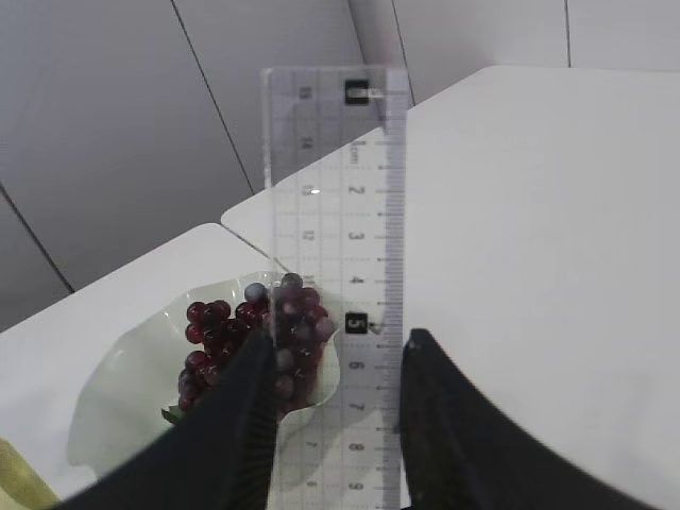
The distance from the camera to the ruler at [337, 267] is 116 mm.
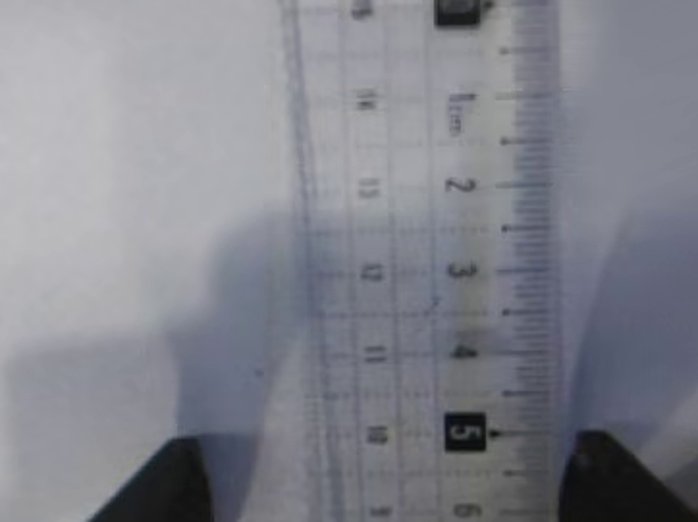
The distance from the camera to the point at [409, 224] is 112 mm.
